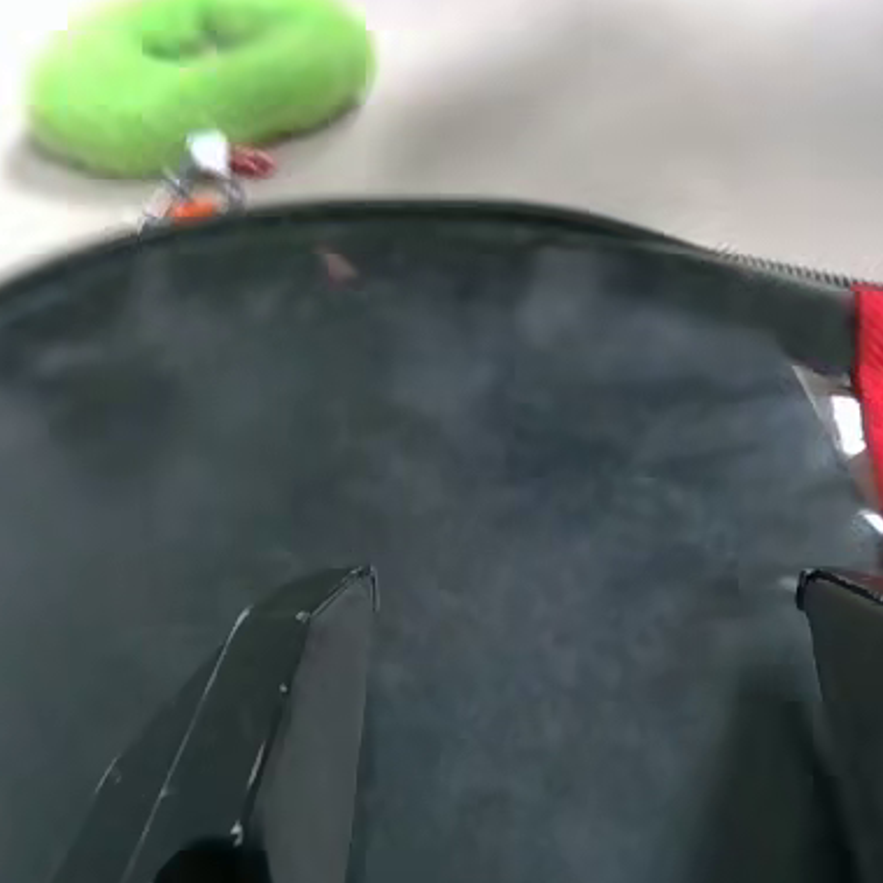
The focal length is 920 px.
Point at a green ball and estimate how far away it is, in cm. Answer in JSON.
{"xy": [252, 59], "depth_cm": 20.2}
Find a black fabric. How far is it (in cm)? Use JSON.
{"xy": [553, 427], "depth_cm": 13.6}
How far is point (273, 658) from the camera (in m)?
0.075
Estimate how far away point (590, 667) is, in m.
0.113
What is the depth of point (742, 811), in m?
0.101
